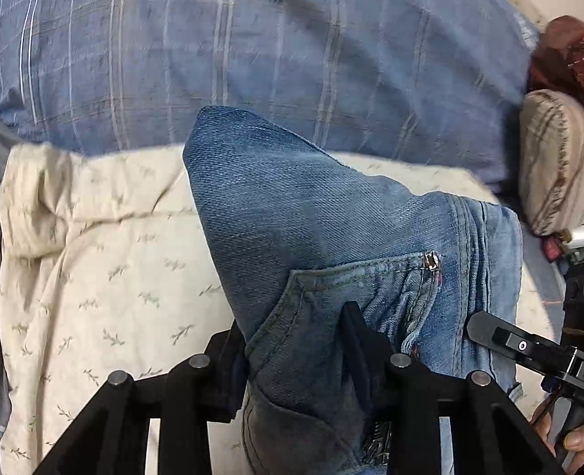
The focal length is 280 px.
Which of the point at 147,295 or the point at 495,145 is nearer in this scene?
the point at 147,295

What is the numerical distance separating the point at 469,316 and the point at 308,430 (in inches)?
4.21

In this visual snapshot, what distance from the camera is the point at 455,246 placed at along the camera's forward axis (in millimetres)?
133

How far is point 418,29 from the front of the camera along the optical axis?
318 millimetres

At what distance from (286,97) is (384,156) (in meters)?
0.201

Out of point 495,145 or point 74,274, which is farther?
point 495,145

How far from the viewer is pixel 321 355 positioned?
4.36 inches

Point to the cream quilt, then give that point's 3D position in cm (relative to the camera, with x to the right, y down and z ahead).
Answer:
(109, 262), at (-20.6, 2.8, 26.1)

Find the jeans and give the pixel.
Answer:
[334, 217]

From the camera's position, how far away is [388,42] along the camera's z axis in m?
0.327

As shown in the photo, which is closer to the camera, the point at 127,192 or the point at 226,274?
the point at 226,274

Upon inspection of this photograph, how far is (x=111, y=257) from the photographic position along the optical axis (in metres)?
0.265

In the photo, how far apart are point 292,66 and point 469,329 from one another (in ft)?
1.198

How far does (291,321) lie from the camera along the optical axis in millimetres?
110

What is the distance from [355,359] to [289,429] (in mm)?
54

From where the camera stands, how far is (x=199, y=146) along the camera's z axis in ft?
0.396

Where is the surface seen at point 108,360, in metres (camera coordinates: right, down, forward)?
(-0.176, 0.117, 0.203)

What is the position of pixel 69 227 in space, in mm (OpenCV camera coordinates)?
(-271, -12, 255)

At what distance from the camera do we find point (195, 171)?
0.393 feet
